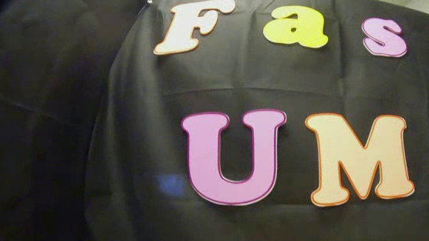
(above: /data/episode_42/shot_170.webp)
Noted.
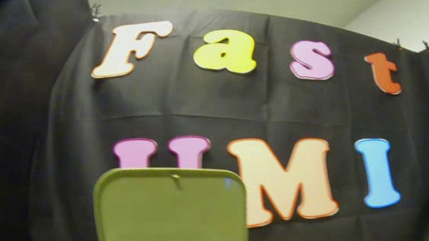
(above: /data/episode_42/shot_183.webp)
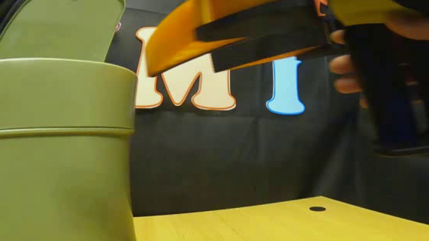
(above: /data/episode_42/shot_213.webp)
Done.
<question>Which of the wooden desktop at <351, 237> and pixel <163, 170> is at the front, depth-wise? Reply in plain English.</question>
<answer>When the wooden desktop at <351, 237> and pixel <163, 170> are compared by distance to the camera, the closer is the wooden desktop at <351, 237>.</answer>
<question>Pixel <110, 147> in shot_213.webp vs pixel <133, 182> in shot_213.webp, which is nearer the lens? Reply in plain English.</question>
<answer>In the depth comparison of pixel <110, 147> in shot_213.webp and pixel <133, 182> in shot_213.webp, the closer one is pixel <110, 147> in shot_213.webp.</answer>
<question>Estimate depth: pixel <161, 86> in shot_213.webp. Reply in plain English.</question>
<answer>The camera is separated from pixel <161, 86> in shot_213.webp by 703 mm.</answer>
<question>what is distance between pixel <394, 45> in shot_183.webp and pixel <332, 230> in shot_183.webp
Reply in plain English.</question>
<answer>The estimated distance from pixel <332, 230> in shot_183.webp to pixel <394, 45> in shot_183.webp is 1105 mm.</answer>
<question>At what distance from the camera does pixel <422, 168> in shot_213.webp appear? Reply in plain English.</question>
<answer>The depth of pixel <422, 168> in shot_213.webp is 620 mm.</answer>
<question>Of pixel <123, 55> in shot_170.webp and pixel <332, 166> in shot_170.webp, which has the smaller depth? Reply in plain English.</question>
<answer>Measured from the camera, the closer of pixel <123, 55> in shot_170.webp and pixel <332, 166> in shot_170.webp is pixel <332, 166> in shot_170.webp.</answer>
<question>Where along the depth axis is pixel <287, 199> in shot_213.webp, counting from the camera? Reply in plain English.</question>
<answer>From where the picture was taken, pixel <287, 199> in shot_213.webp is about 816 mm away.</answer>
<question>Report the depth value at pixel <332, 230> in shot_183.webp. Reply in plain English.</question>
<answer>Pixel <332, 230> in shot_183.webp sits 624 mm from the camera.</answer>
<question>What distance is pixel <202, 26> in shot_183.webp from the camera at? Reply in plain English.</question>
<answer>Pixel <202, 26> in shot_183.webp appears at a camera distance of 933 mm.</answer>
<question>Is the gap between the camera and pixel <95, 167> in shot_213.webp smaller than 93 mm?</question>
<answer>no</answer>
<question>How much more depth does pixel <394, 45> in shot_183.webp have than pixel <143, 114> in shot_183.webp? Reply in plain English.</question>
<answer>Taking pixel <143, 114> in shot_183.webp as the reference, pixel <394, 45> in shot_183.webp is farther away by 240 mm.</answer>
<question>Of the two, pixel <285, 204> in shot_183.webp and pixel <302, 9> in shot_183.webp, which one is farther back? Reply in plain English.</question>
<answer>Of pixel <285, 204> in shot_183.webp and pixel <302, 9> in shot_183.webp, the one sitting further away is pixel <302, 9> in shot_183.webp.</answer>
